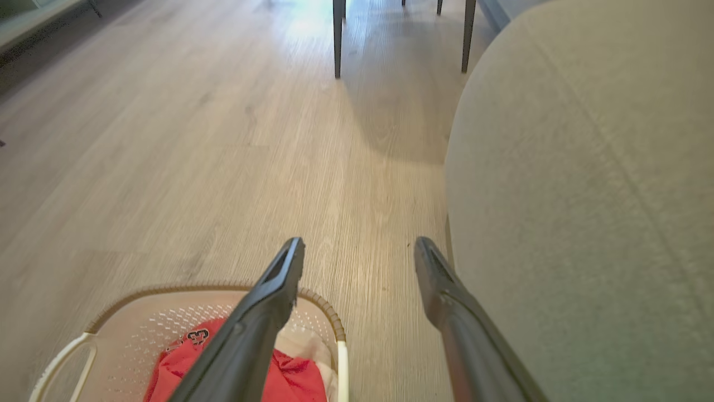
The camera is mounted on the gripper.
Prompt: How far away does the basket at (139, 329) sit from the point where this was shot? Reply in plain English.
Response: The range from the camera to the basket at (139, 329) is 32.3 cm.

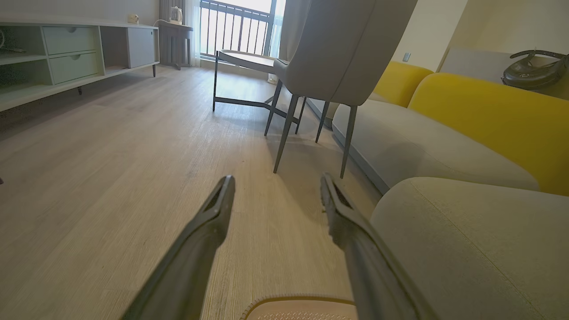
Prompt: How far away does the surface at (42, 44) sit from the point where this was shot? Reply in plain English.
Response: The range from the camera to the surface at (42, 44) is 103.1 cm.

